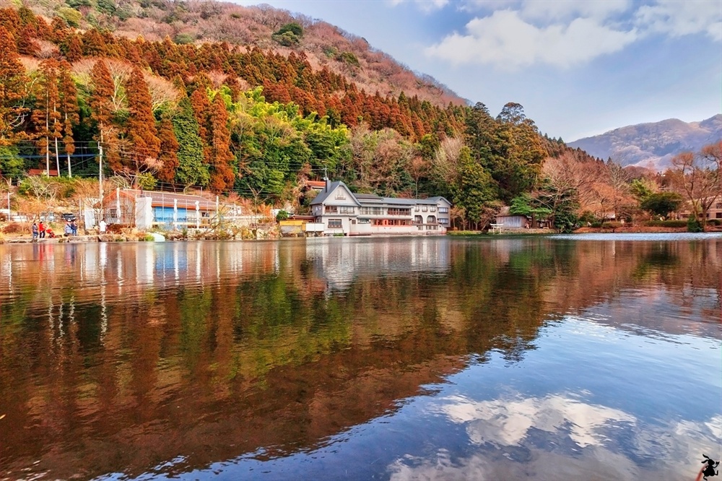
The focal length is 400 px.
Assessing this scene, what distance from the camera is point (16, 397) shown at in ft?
10.9

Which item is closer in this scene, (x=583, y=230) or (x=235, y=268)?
(x=235, y=268)

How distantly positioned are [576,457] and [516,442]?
37 centimetres

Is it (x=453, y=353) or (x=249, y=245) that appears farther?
(x=249, y=245)

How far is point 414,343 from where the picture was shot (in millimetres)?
4809

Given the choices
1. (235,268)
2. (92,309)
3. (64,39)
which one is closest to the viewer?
(92,309)

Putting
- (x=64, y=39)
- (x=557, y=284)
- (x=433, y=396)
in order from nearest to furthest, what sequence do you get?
(x=433, y=396), (x=557, y=284), (x=64, y=39)

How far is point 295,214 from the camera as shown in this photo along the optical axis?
44.6 metres

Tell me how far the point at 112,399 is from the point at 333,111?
56180mm

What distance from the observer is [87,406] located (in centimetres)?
316

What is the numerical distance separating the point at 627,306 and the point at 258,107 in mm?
46598

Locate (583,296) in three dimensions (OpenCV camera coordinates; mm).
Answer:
(4390, 1103, 7809)

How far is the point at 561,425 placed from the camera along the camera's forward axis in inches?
118

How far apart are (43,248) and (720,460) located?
81.2 ft

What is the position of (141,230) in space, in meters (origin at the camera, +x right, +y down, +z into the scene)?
(-16.20, -0.77, 29.30)

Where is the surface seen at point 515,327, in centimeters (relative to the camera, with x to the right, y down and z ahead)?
(217, 122, 557)

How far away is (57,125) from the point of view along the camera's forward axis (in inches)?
1252

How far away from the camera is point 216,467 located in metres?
2.43

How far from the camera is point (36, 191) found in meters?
27.9

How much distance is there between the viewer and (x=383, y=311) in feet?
21.1

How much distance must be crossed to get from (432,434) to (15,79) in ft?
135

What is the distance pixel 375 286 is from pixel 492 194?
44089 millimetres
